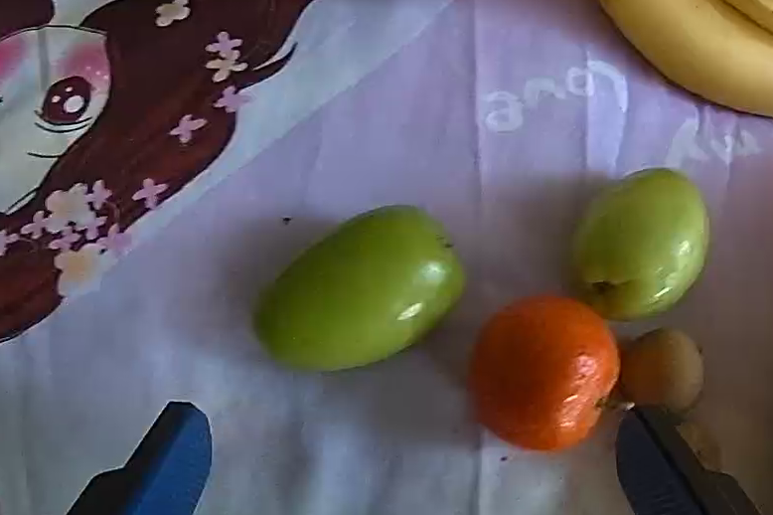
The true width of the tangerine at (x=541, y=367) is 36mm.
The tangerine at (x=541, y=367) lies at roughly 137mm from the camera.
